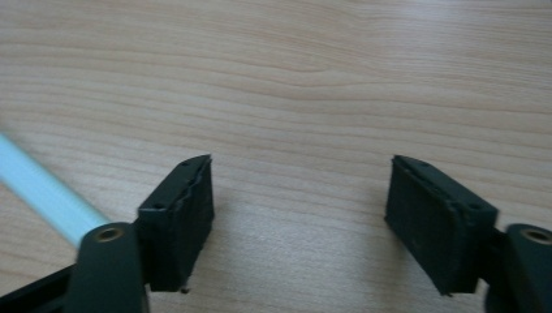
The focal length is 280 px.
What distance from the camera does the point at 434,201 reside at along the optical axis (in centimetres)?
6.8

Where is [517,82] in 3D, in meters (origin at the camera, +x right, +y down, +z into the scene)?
(0.118, -0.036, 0.137)

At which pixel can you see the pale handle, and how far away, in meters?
(44, 192), 0.105 meters

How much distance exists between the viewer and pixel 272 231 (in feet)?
0.331

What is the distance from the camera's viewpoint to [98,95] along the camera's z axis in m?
0.136

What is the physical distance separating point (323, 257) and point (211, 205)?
0.042 m

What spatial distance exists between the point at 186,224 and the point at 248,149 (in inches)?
2.14

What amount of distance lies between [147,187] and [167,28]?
0.101 meters

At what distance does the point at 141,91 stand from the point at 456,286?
0.142 m

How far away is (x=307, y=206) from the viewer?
10.6cm

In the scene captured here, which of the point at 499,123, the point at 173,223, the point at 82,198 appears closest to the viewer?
the point at 173,223

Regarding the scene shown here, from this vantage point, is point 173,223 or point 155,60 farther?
point 155,60

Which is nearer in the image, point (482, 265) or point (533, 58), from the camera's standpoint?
point (482, 265)

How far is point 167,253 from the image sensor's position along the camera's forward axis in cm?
6.4

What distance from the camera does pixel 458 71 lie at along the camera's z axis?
142 millimetres

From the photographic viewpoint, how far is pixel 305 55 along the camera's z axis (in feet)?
0.487

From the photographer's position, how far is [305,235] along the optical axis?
100 millimetres

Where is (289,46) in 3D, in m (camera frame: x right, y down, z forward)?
(0.008, -0.059, 0.153)
